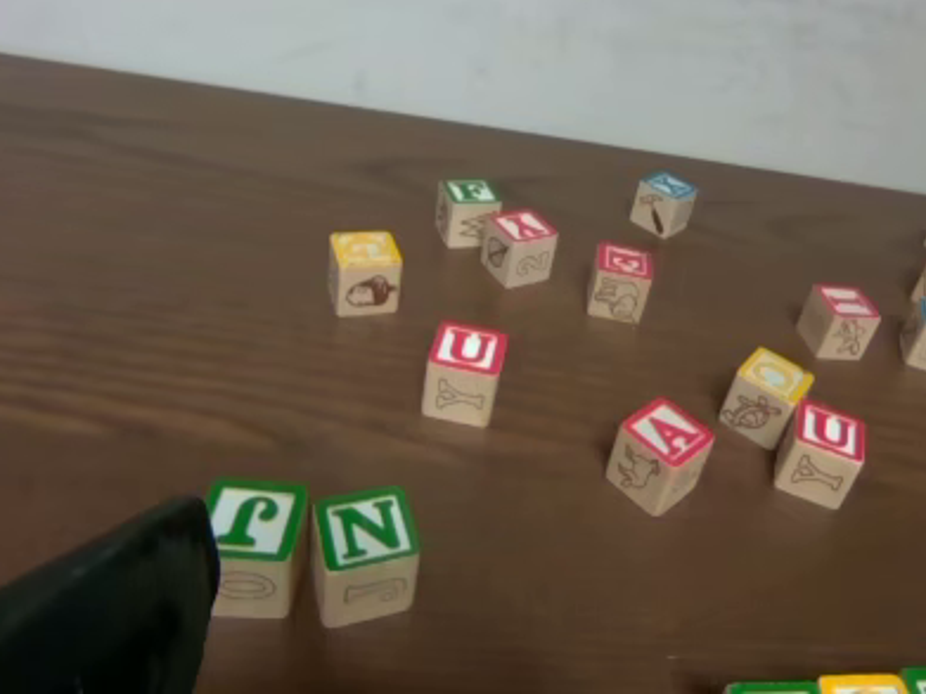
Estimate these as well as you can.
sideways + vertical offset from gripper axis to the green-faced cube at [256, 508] 10 cm to the left and 10 cm down
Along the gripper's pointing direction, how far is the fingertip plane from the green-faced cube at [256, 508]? approximately 11 cm
